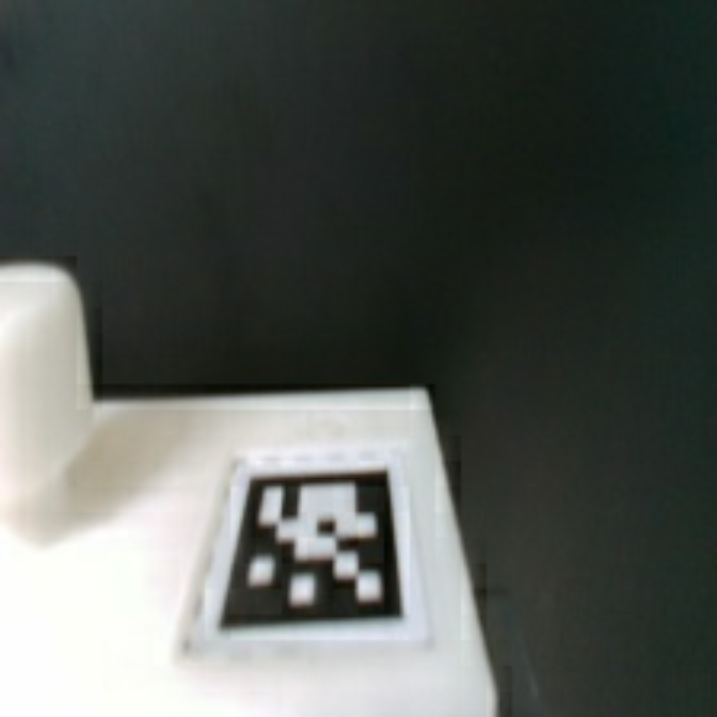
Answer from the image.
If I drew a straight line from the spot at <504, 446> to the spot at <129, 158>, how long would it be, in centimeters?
About 8.0 cm.

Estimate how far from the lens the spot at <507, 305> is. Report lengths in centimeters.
About 10.2 cm.

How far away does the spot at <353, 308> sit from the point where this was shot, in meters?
About 0.100 m.

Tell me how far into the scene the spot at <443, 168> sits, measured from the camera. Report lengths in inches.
About 3.8 in.

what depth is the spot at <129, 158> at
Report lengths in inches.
About 3.6 in.

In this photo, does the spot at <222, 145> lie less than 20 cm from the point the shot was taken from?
Yep.

